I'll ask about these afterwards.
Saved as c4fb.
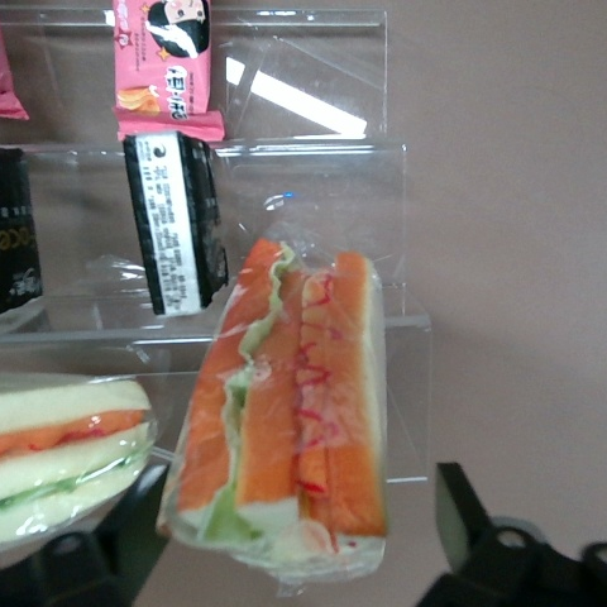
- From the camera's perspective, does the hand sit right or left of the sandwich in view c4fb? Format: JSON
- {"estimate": "right"}
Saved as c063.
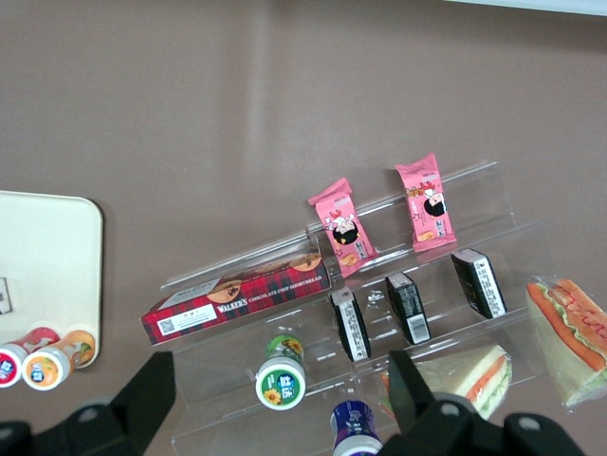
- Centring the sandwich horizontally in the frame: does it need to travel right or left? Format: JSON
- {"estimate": "left"}
